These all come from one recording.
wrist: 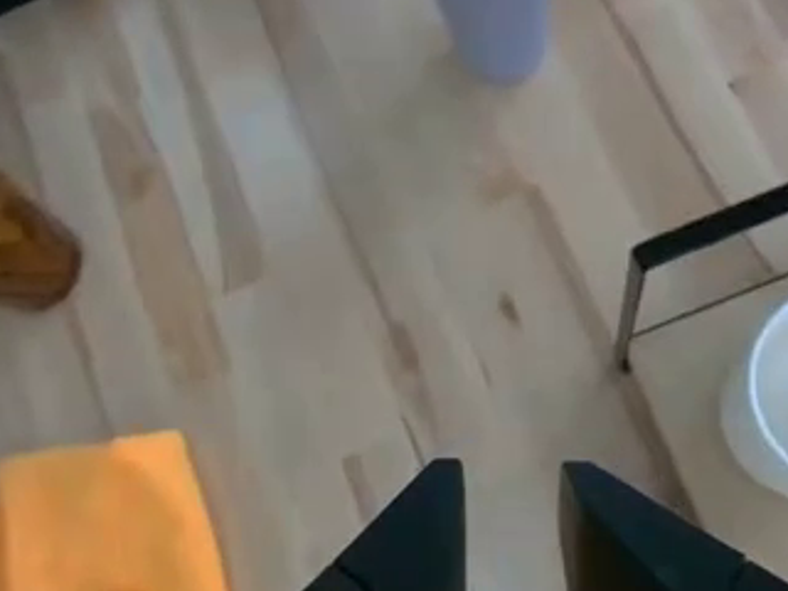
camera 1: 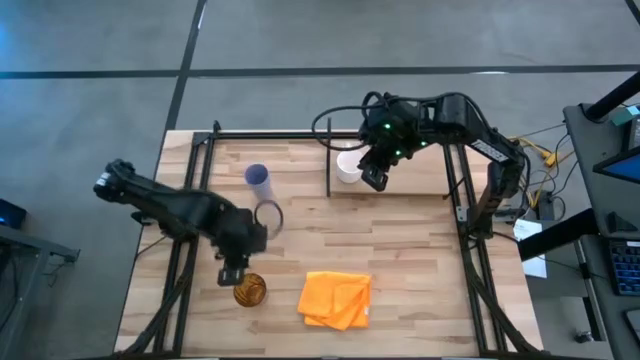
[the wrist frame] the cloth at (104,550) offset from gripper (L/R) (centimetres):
left: 21.5
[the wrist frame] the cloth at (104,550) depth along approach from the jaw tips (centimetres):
30.3
